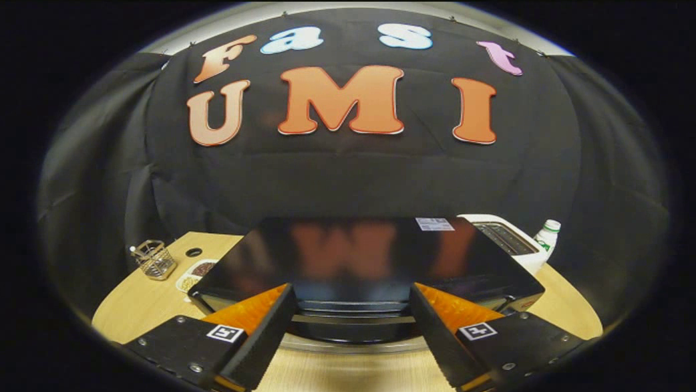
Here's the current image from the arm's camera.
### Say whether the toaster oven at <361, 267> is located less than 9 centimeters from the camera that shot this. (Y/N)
N.

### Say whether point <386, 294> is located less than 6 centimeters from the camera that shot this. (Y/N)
N.

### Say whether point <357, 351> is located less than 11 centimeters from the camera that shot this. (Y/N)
N.

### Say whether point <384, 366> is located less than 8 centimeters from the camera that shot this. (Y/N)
N.

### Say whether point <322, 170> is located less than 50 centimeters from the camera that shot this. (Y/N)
N.

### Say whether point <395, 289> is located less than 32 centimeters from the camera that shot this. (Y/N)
Y.

